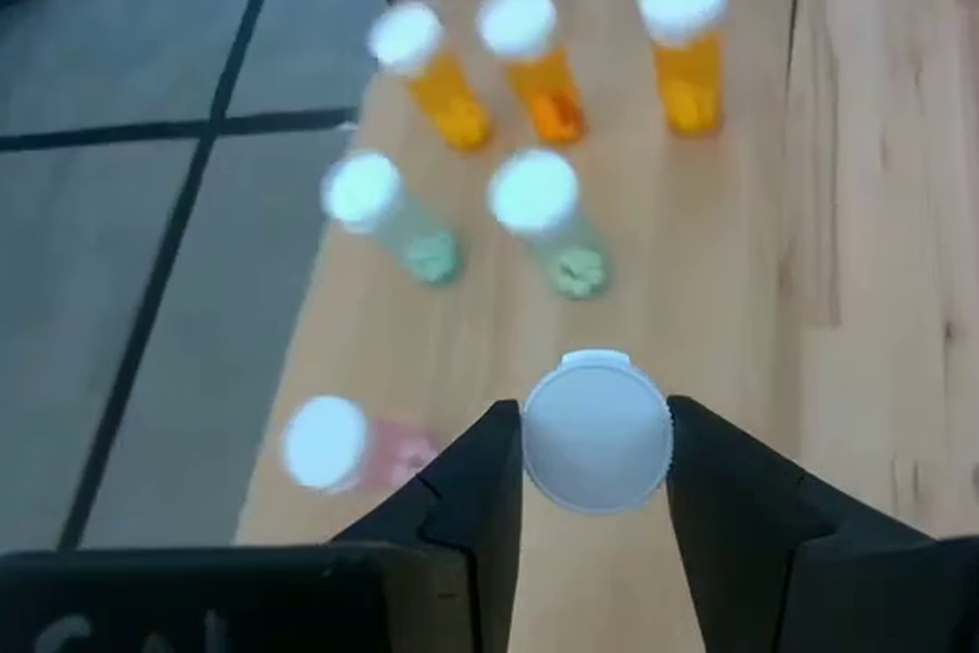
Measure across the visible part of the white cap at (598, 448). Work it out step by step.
True size: about 2.7 cm
Edge pixels: (598, 350), (598, 512)
Size in pixels = 512 - 350 = 162 px
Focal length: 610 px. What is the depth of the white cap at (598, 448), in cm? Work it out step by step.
Distance = focal length * true size / size in pixels = 610 * 2.7 / 162 = 10.2 cm
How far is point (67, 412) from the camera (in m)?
1.641
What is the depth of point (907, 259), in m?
0.337
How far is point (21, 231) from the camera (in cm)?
198.6
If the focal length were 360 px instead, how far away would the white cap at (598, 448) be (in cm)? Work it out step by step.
Distance = focal length * true size / size in pixels = 360 * 2.7 / 162 = 6.0 cm
